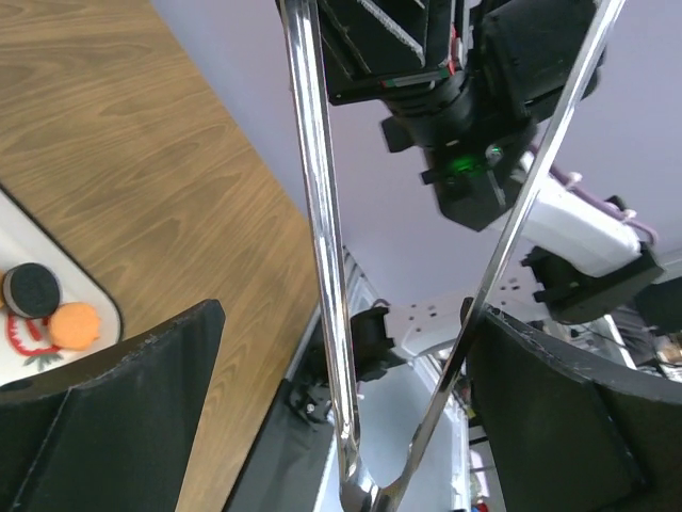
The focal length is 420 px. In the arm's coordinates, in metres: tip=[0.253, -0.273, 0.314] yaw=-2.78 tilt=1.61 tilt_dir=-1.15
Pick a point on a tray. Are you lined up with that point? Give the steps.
Tray: at (27, 352)
Going straight down, the gripper lands: left of the image
Error right in the image ≈ -0.016 m (measured parallel to the ground, though from here the point appears right of the landing spot)
Error up in the image ≈ 0.084 m
Image right, in the arm's axes = (cos(yaw), sin(yaw)) = (cos(-2.78), sin(-2.78)) = (-0.935, -0.354)
Image up, in the arm's axes = (-sin(yaw), cos(yaw)) = (0.354, -0.935)
Move = error right · image right + error up · image up = -0.016 · (-0.935, -0.354) + 0.084 · (0.354, -0.935) = (0.045, -0.073) m
Goal = tip + move = (0.253, -0.273) + (0.045, -0.073) = (0.298, -0.346) m
Distance to move = √(0.045² + (-0.073)²) = 0.086 m
Lined up (within 0.02 m)? 0.086 ≥ 0.02, so no
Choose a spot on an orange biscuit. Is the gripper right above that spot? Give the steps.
Orange biscuit: at (75, 322)
Going straight down, the gripper lands: left of the image
Error right in the image ≈ 0.000 m
Error up in the image ≈ 0.114 m
Image right, in the arm's axes = (cos(yaw), sin(yaw)) = (cos(-2.78), sin(-2.78)) = (-0.935, -0.354)
Image up, in the arm's axes = (-sin(yaw), cos(yaw)) = (0.354, -0.935)
Move = error right · image right + error up · image up = 0.000 · (-0.935, -0.354) + 0.114 · (0.354, -0.935) = (0.040, -0.107) m
Goal = tip + move = (0.253, -0.273) + (0.040, -0.107) = (0.293, -0.380) m
Distance to move = √(0.040² + (-0.107)²) = 0.114 m
Lined up (within 0.02 m)? 0.114 ≥ 0.02, so no
